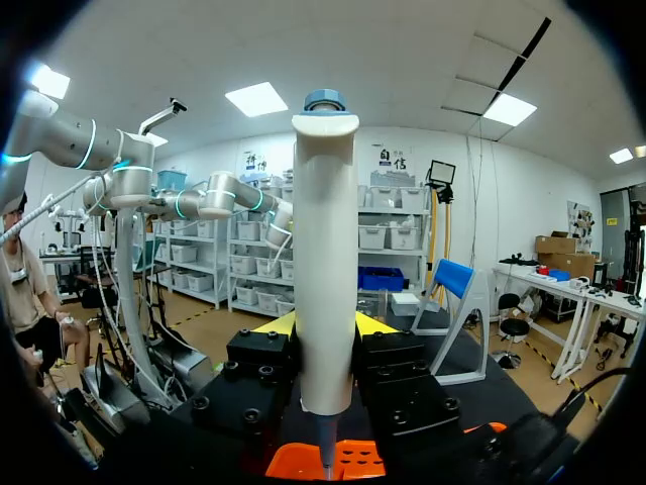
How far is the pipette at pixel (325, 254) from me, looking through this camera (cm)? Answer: Approximately 7.3 centimeters.
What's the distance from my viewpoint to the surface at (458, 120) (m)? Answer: Depth: 2.102 meters.
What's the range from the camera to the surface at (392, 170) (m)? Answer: The depth is 2.622 meters.
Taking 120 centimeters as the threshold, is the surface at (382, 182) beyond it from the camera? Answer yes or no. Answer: yes
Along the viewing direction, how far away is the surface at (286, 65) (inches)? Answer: Approximately 59.4 inches.
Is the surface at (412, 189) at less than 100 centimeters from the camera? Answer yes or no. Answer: no
